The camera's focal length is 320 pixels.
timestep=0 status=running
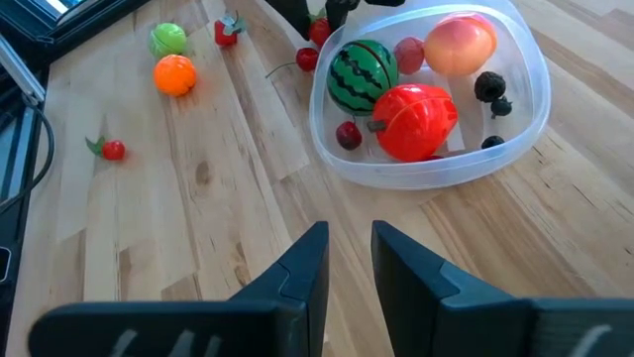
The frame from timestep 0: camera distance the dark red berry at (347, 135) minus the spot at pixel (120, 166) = -118mm
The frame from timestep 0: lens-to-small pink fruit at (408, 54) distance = 300mm
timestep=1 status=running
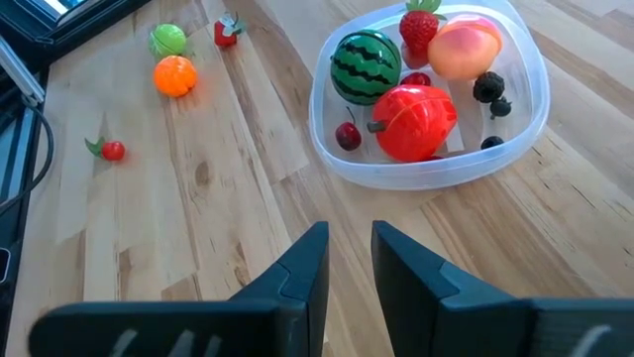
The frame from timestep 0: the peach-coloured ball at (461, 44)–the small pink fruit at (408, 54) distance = 55mm
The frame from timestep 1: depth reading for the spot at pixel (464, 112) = 278mm
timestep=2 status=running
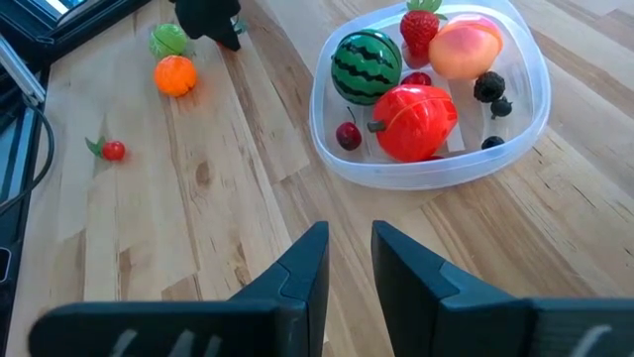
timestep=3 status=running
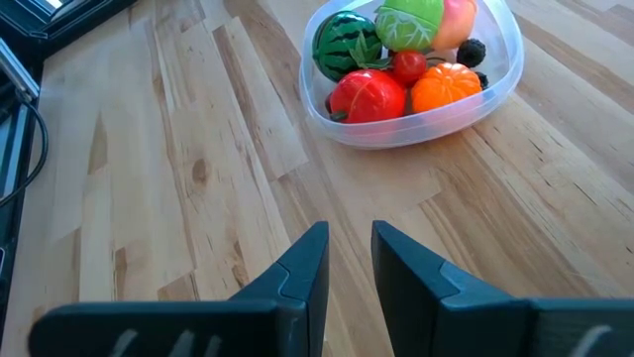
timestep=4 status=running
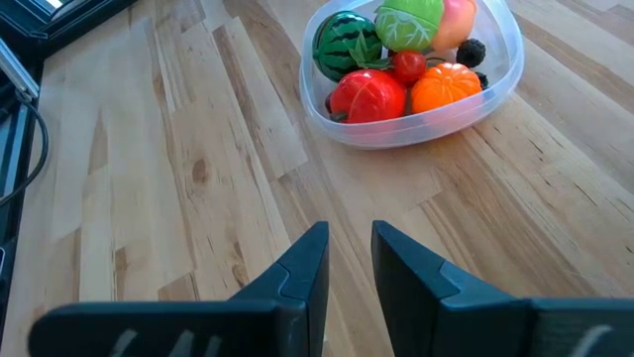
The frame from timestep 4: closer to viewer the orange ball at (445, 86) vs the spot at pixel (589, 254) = the spot at pixel (589, 254)
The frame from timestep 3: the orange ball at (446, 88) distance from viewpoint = 254mm
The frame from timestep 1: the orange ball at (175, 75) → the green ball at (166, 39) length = 89mm
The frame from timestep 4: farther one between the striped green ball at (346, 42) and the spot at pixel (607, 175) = the striped green ball at (346, 42)
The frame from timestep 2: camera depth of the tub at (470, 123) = 271mm
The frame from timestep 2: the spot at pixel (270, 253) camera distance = 278mm
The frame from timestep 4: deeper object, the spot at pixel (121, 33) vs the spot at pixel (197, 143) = the spot at pixel (121, 33)
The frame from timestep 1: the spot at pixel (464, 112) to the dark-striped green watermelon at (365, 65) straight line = 95mm
